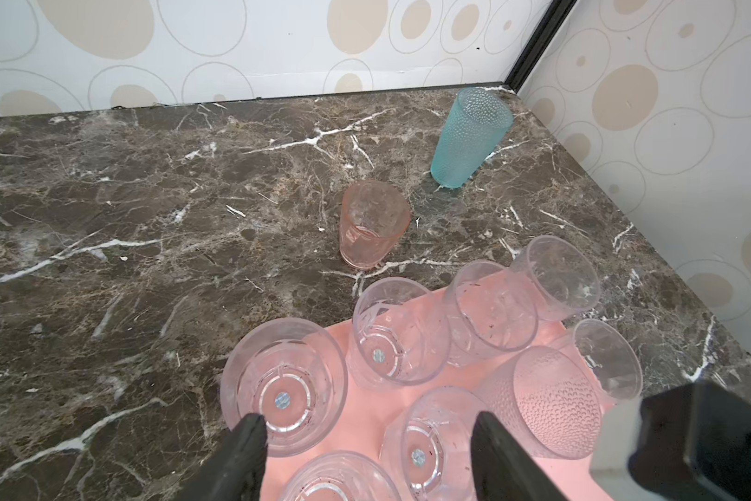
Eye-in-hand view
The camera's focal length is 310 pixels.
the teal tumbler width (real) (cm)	7.1
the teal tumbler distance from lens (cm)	40.3
